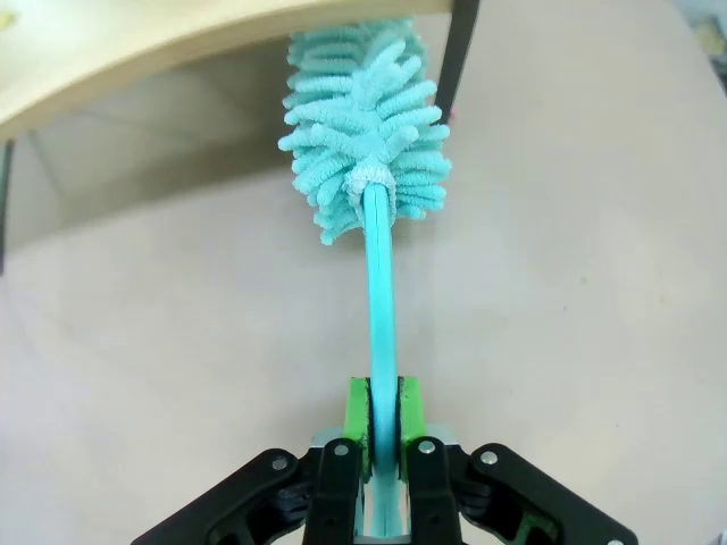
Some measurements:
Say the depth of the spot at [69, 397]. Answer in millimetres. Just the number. 266
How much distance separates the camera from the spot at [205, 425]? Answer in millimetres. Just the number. 265
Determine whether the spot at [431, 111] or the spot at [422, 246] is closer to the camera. spot at [431, 111]
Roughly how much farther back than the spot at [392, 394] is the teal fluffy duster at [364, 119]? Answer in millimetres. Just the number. 21
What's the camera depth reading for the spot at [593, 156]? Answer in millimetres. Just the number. 288
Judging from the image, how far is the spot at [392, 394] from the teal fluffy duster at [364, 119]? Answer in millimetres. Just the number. 107
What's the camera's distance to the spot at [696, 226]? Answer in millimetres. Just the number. 282
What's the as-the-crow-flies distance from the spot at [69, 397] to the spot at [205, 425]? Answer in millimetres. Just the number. 128
